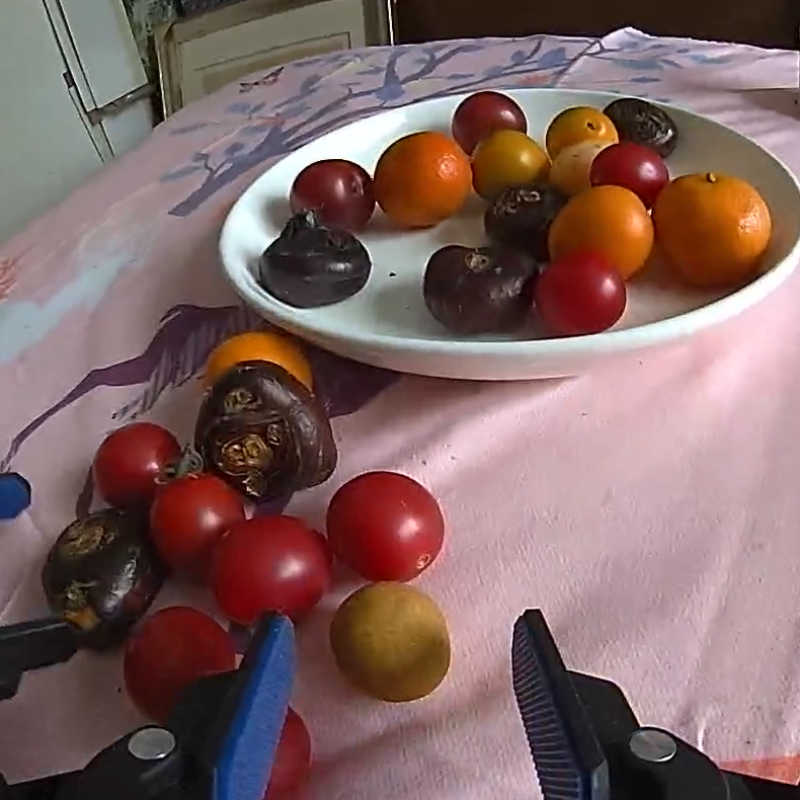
What distance is the olive-yellow fruit located at x=389, y=641 from the camera at? -> 13.4 cm
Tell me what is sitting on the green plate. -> The plate is actually white, and it holds round red, orange and yellow produce along with some dark brown pieces.
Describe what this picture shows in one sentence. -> A gripper is reaching over a table with a pink patterned cloth, where small red, orange, yellowish and dark brown fruits or vegetables lie both on a white plate and loose on the cloth.
To pick up the olive-yellow fruit located at x=389, y=641, how wide is it across? -> 2.6 cm
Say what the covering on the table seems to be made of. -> It seems to be made of fabric.
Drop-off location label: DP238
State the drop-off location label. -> The drop-off location label is DP238.
